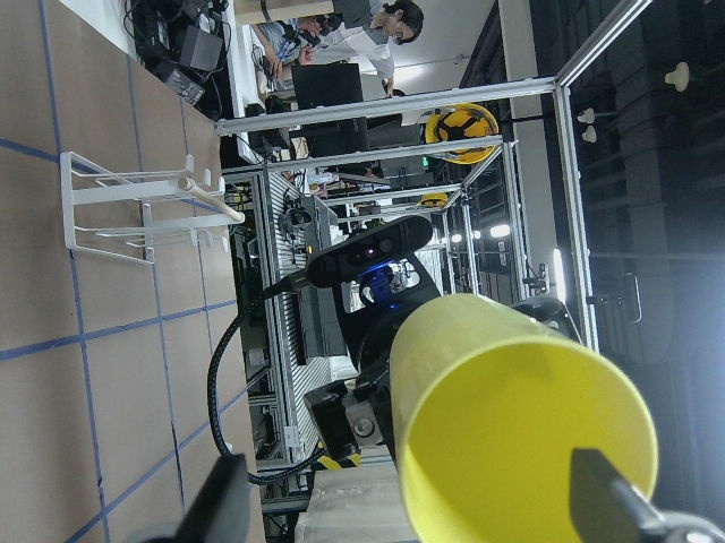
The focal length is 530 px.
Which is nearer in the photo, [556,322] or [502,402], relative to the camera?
[502,402]

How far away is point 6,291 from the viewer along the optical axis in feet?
1.874

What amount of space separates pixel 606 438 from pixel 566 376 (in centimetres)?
2.4

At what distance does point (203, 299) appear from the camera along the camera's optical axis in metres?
1.161

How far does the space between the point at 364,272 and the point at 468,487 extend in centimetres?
15.5

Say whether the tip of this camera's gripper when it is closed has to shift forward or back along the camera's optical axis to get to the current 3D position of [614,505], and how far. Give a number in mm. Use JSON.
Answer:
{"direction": "back", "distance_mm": 42}

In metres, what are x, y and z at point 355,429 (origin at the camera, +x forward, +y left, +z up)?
(0.233, 0.005, -0.069)

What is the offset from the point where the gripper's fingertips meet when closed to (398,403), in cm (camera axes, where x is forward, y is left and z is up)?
(1.7, 0.1, 1.4)

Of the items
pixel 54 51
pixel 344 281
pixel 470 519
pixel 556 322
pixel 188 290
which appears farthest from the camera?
pixel 188 290

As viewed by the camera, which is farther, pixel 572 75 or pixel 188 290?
pixel 572 75

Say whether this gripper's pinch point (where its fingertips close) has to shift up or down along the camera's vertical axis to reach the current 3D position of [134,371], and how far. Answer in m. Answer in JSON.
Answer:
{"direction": "down", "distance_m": 0.097}

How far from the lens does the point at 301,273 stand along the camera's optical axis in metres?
0.338

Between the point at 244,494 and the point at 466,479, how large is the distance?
3.85 inches

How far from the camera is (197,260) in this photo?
3.788ft

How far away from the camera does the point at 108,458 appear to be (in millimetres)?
728

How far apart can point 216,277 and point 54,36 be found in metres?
0.655

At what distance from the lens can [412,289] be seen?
0.322 metres

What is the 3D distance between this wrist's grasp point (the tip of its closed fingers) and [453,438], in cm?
6.2

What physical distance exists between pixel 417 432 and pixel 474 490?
3.0 centimetres

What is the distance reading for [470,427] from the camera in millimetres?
219

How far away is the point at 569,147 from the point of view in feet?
4.382

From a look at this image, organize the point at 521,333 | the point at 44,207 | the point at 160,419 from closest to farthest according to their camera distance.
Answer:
1. the point at 521,333
2. the point at 44,207
3. the point at 160,419

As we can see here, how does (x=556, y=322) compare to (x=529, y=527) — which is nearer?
(x=529, y=527)

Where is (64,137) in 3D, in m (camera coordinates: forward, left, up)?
(0.708, 0.407, 0.184)

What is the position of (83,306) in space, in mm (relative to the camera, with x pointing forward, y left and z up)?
(710, 382, -44)

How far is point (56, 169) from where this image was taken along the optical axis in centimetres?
68.3

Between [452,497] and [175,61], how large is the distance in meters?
1.222
